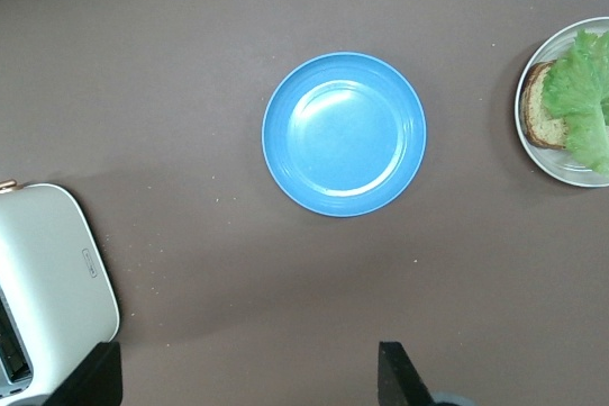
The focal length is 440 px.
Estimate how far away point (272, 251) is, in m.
0.575
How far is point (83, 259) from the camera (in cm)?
53.5
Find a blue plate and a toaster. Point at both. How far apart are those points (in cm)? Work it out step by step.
Blue plate: pixel (344, 124), depth: about 54.5 cm
Toaster: pixel (14, 249), depth: about 43.2 cm
Gap in the image plane: about 37.4 cm
Depth gap = 54.5 - 43.2 = 11.3 cm
Distance = sqrt(gap in the image plane^2 + depth gap^2) = sqrt(37.4^2 + 11.3^2) = 39.1 cm
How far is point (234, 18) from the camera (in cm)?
54.5
